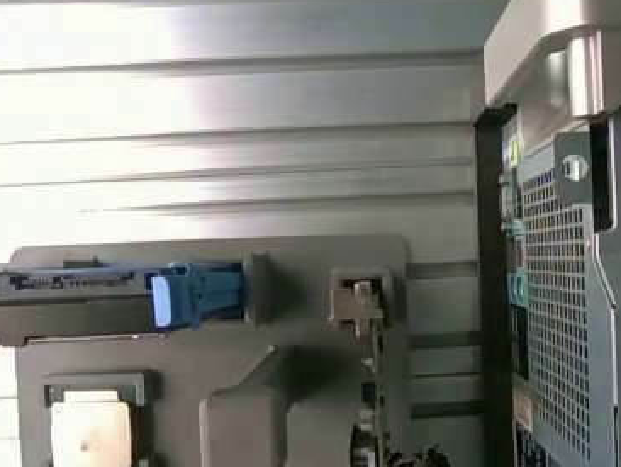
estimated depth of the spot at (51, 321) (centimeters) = 23.0
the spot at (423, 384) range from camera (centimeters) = 37.2
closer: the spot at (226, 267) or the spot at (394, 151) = spot at (226, 267)
